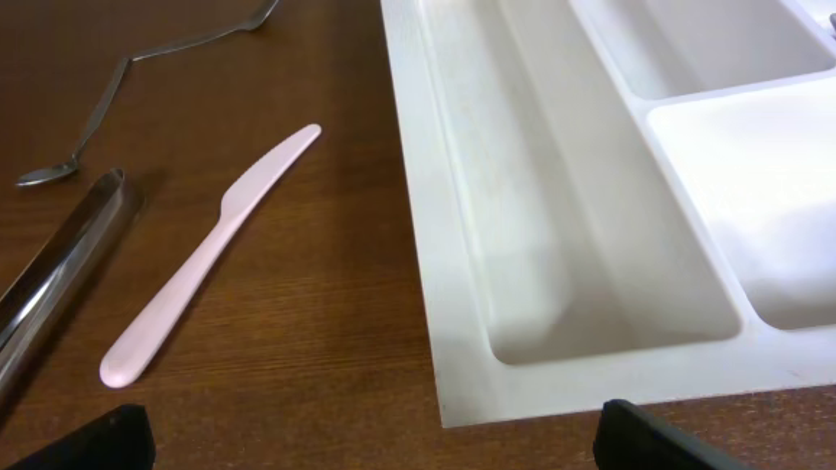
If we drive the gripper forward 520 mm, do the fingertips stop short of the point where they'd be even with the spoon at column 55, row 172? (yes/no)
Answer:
No.
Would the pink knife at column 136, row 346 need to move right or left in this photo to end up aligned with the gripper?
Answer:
right
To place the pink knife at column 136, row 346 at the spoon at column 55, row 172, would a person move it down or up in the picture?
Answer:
up
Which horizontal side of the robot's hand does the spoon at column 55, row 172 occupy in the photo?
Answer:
left
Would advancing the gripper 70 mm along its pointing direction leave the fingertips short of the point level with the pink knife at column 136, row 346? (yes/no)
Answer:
Yes.
